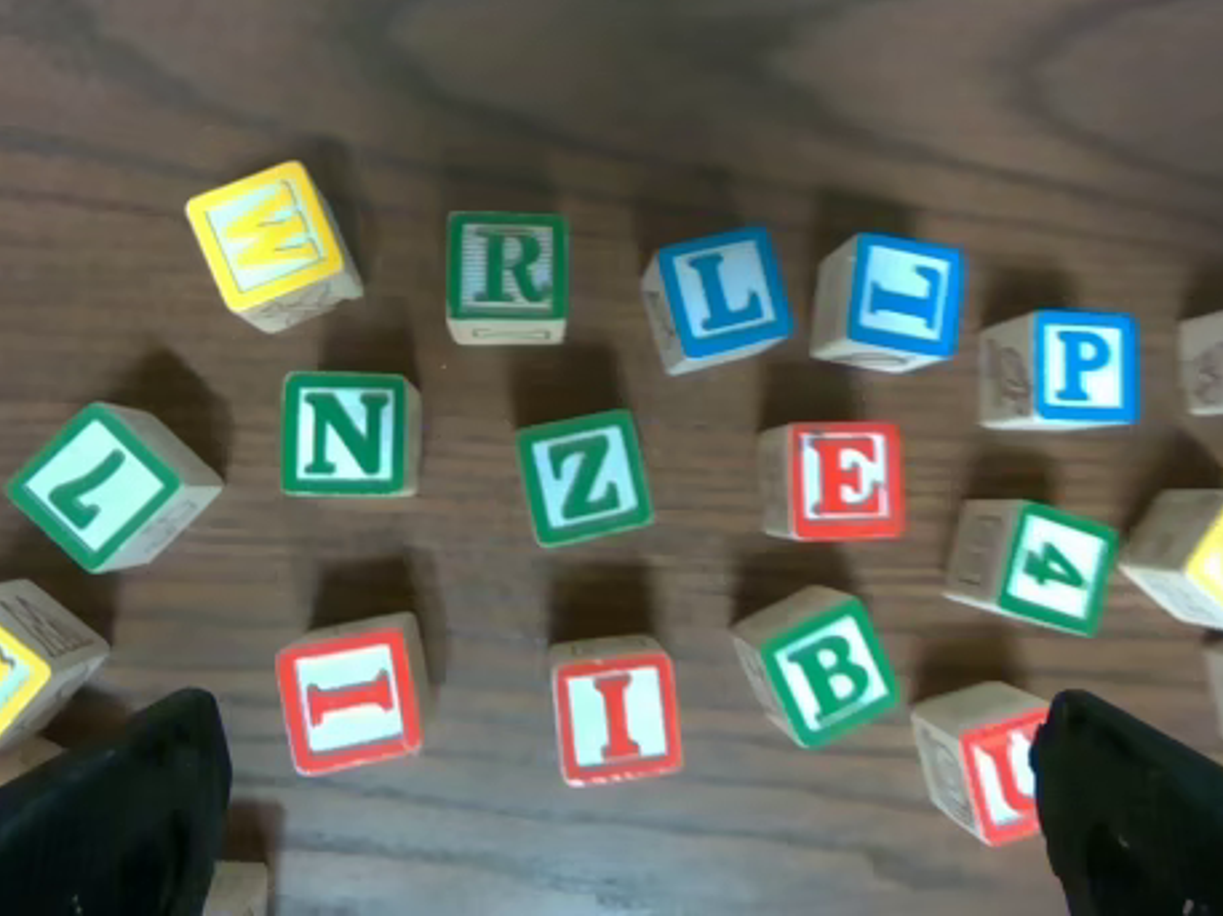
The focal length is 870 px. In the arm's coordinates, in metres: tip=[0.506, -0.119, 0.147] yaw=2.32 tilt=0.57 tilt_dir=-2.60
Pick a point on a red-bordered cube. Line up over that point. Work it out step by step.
Red-bordered cube: pixel (834, 492)
Going straight down, the gripper lands at: (544, 610)
Gap right in the picture ≈ 0.072 m
Gap up in the picture ≈ 0.034 m
Picture right, in the arm's axes = (cos(yaw), sin(yaw)) = (cos(2.32), sin(2.32)) = (-0.681, 0.732)
Picture up, in the arm's axes = (-sin(yaw), cos(yaw)) = (-0.732, -0.681)
Move = gap right · picture right + gap up · picture up = 0.072 · (-0.681, 0.732) + 0.034 · (-0.732, -0.681) = (-0.074, 0.030) m
Goal = tip + move = (0.506, -0.119) + (-0.074, 0.030) = (0.432, -0.089) m
Length of the move = √((-0.074)² + 0.030²) = 0.080 m
Already lined up (within 0.02 m)? 0.080 ≥ 0.02, so no
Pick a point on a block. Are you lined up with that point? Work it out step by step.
Block: pixel (116, 487)
Going straight down, the gripper lands at: (544, 610)
Gap right in the picture ≈ -0.104 m
Gap up in the picture ≈ 0.031 m
Picture right, in the arm's axes = (cos(yaw), sin(yaw)) = (cos(2.32), sin(2.32)) = (-0.681, 0.732)
Picture up, in the arm's axes = (-sin(yaw), cos(yaw)) = (-0.732, -0.681)
Move = gap right · picture right + gap up · picture up = -0.104 · (-0.681, 0.732) + 0.031 · (-0.732, -0.681) = (0.048, -0.097) m
Goal = tip + move = (0.506, -0.119) + (0.048, -0.097) = (0.554, -0.216) m
Length of the move = √(0.048² + (-0.097)²) = 0.108 m
Lined up (within 0.02 m)? 0.108 ≥ 0.02, so no
